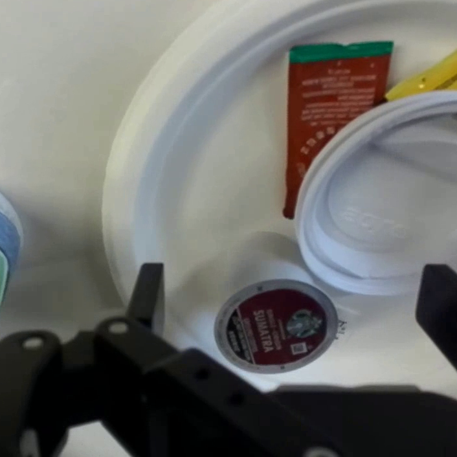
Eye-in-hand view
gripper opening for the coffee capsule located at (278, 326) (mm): 46
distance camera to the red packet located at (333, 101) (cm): 18
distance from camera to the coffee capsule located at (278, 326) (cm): 19
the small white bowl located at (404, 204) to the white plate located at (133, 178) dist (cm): 11
